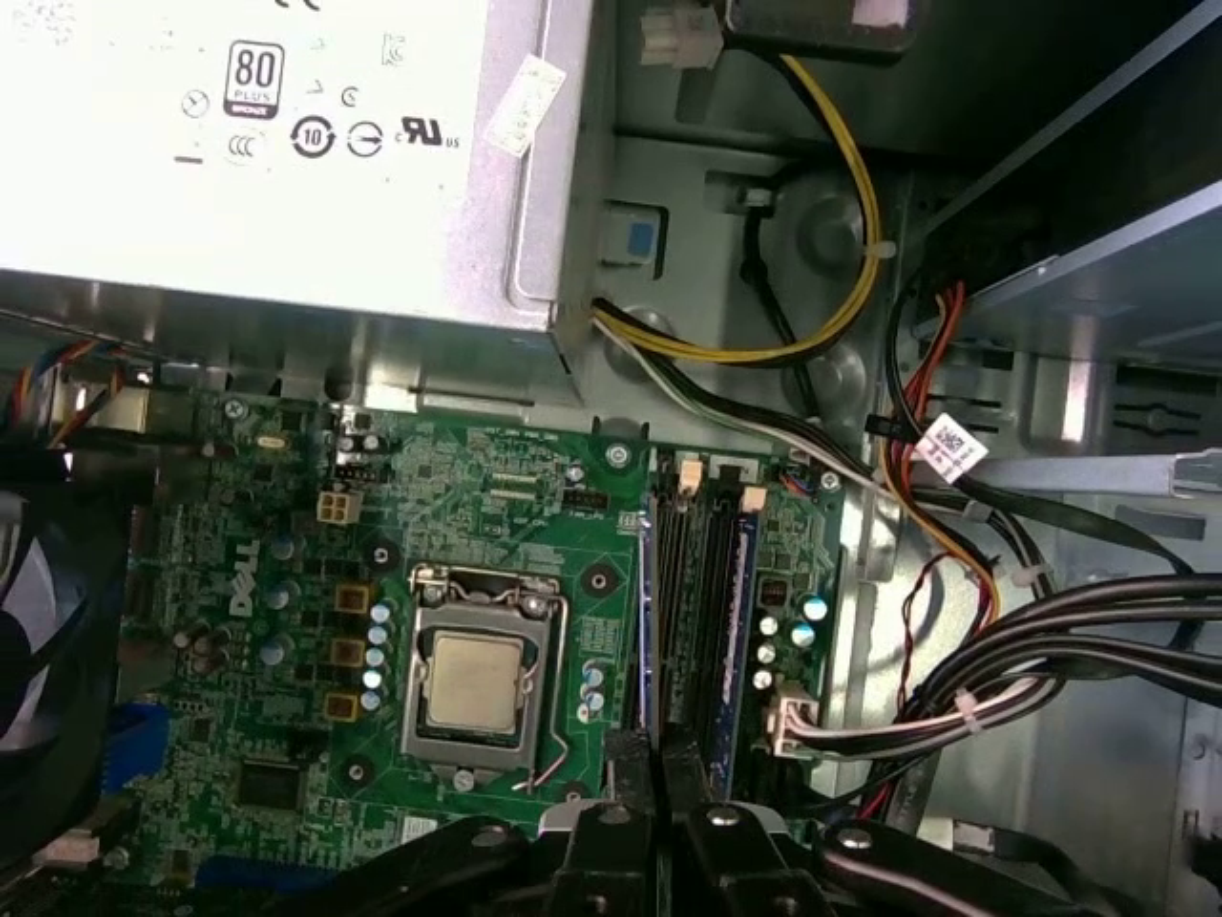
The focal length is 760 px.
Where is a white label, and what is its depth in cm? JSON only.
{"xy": [948, 447], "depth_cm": 18.0}
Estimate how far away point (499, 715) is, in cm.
25.2
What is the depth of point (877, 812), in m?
0.204
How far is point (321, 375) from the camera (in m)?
0.250
